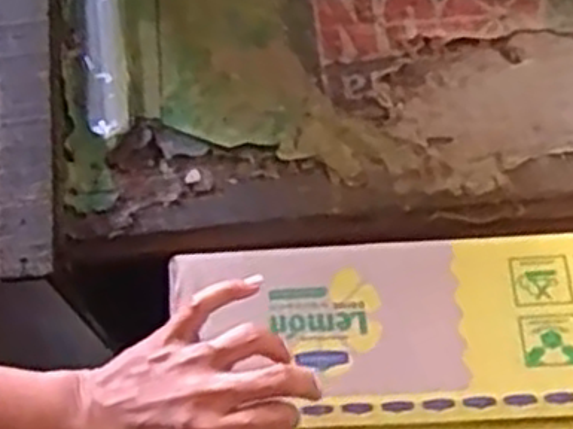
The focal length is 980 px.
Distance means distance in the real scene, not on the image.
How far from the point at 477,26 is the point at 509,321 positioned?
285mm

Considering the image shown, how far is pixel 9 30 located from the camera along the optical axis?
2.525 feet

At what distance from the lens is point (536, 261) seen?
0.659 metres

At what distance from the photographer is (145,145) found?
78.3 cm

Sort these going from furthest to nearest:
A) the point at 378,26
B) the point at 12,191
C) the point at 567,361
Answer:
the point at 378,26
the point at 12,191
the point at 567,361

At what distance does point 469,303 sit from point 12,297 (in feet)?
3.197

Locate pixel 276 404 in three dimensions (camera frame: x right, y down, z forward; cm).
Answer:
(-0.6, 10.7, 56.1)

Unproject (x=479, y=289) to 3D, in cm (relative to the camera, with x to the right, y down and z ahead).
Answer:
(12.7, 4.9, 65.2)

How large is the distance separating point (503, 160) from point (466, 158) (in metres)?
0.029

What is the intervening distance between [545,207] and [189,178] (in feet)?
0.924

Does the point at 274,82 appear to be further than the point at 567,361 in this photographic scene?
Yes

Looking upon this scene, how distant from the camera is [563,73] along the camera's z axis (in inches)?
31.68

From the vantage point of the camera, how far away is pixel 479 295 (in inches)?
25.59

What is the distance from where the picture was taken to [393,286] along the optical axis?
65.3 cm

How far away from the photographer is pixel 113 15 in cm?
81.3

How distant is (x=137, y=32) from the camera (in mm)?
821

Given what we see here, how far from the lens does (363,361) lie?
63.5cm

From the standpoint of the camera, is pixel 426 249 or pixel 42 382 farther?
pixel 426 249

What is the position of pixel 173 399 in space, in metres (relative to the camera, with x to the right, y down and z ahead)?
(-0.063, 0.103, 0.548)

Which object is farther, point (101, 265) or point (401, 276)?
point (101, 265)

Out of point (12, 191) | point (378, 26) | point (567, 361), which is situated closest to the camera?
point (567, 361)

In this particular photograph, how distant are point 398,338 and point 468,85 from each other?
25.6 centimetres

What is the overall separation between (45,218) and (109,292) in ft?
0.365
